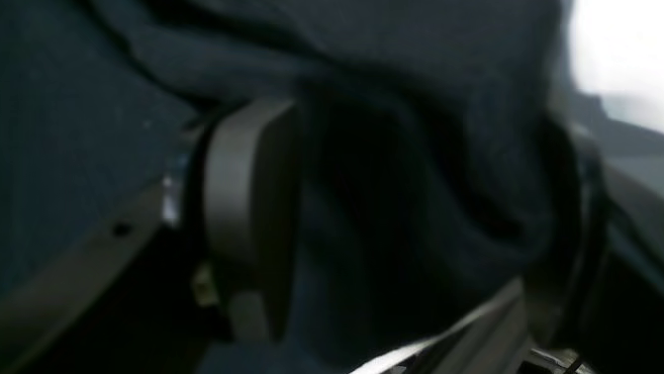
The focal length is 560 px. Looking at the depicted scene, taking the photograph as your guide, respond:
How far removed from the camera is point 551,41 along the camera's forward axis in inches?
4.03

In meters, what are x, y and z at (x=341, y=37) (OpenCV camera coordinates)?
(0.002, -0.031, 0.116)

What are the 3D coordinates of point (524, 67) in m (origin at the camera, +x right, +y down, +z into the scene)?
(0.036, -0.022, 0.099)

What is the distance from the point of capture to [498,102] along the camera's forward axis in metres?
0.099

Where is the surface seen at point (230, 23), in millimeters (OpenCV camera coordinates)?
(-23, -38, 134)

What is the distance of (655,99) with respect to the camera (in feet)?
0.325

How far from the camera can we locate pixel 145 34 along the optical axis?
14.8 cm

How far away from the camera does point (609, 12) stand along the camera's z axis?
100mm

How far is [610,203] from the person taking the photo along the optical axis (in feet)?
0.263

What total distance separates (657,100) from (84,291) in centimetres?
10.0

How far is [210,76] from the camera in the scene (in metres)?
0.140

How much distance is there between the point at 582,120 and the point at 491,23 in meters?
0.025

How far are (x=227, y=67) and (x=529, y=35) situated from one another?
7.0 cm

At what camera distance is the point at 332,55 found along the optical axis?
11.8cm

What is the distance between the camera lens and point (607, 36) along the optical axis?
101 mm
